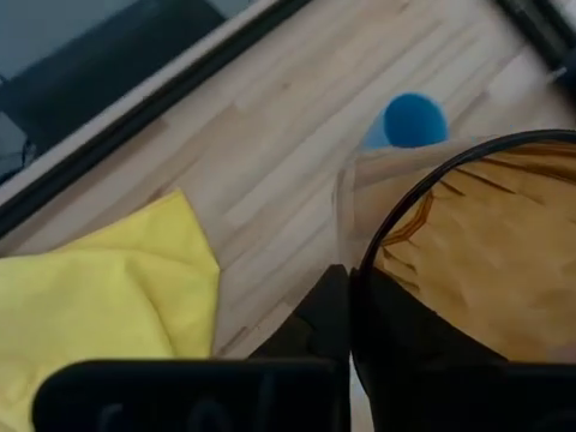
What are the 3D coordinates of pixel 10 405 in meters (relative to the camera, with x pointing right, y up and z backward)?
(-0.250, -0.171, -0.366)

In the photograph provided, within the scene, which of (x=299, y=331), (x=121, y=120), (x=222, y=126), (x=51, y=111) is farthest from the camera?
(x=51, y=111)

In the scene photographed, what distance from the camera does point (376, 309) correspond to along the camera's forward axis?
0.256ft

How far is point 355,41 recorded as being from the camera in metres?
0.516

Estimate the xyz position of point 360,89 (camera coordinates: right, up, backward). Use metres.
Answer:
(0.096, 0.167, -0.509)

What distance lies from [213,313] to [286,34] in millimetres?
355

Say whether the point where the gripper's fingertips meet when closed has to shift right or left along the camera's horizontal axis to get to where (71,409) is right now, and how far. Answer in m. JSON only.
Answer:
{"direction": "left", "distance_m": 0.039}

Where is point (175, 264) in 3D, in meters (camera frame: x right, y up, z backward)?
(-0.119, -0.052, -0.425)

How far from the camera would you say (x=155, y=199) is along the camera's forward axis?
0.447m

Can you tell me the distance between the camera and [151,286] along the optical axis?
0.420 metres

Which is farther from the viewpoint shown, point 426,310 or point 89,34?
point 89,34

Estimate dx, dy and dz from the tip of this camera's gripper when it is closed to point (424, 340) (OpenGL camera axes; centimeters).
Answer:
(0.4, 0.0, 4.5)

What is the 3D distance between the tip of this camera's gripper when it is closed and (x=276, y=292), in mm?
357

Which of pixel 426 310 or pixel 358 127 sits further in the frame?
pixel 358 127

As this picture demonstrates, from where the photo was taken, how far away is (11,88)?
774 millimetres

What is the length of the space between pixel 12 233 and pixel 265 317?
27.8 centimetres

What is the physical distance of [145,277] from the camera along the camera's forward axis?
41.7 cm

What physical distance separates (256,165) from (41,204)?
0.753ft

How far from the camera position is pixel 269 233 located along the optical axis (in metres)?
0.464

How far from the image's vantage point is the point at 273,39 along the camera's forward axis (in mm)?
495

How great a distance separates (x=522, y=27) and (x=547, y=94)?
0.111m

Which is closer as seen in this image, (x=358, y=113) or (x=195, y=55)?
(x=195, y=55)

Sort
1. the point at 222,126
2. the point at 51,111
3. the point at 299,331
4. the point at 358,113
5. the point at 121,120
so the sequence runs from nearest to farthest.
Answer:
the point at 299,331
the point at 121,120
the point at 222,126
the point at 358,113
the point at 51,111

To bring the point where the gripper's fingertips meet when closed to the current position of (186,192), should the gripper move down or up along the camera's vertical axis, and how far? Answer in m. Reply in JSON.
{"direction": "up", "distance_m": 0.047}

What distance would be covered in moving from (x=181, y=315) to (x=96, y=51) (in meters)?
0.641

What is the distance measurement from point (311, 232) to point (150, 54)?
1.934ft

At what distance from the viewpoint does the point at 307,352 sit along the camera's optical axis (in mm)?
61
